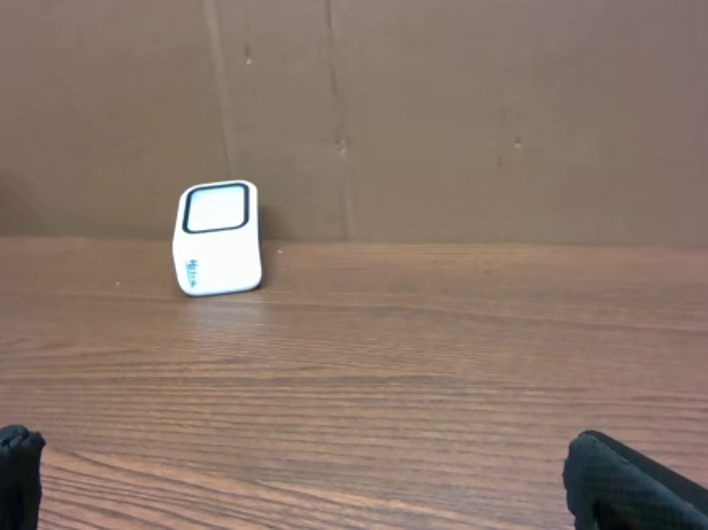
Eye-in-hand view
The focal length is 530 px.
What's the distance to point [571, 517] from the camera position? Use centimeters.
29.0 cm
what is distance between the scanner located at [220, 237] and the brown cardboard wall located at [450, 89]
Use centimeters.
28.7 cm
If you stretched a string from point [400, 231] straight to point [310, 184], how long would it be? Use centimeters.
12.4 cm
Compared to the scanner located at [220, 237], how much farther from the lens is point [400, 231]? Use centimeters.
10.8 cm
